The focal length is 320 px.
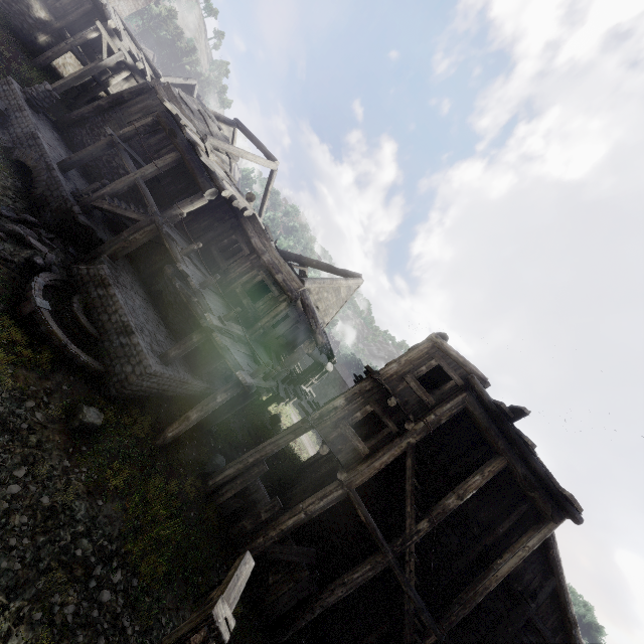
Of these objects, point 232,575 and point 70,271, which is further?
point 70,271

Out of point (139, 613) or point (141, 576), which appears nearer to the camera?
point (139, 613)

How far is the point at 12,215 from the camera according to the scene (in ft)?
35.0

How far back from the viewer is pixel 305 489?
12359 millimetres

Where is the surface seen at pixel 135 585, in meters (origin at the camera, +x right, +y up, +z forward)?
(-4.14, -5.84, 7.14)

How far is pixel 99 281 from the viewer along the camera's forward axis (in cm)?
1070

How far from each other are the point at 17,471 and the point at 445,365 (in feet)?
38.5

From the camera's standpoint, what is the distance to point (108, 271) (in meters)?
11.1

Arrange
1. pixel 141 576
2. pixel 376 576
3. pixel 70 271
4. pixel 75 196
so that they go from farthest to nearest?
pixel 75 196 > pixel 376 576 > pixel 70 271 > pixel 141 576

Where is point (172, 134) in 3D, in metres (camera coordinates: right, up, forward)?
(-6.10, 7.66, 13.15)

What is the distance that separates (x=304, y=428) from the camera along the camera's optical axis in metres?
10.9

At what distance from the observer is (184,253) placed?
38.3 feet

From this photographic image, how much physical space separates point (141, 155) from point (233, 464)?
1501 cm

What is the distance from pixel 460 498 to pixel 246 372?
788 cm

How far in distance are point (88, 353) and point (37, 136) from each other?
33.2 feet

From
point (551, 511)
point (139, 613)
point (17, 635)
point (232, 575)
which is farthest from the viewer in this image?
point (551, 511)

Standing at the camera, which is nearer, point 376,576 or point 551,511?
point 551,511

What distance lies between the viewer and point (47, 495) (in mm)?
6785

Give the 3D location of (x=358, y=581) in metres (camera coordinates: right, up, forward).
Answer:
(1.10, -7.78, 9.66)

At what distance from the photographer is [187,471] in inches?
407

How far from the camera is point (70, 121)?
1638 cm

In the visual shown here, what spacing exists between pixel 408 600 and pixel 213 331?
33.0ft

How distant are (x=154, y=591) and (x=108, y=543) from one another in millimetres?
1573
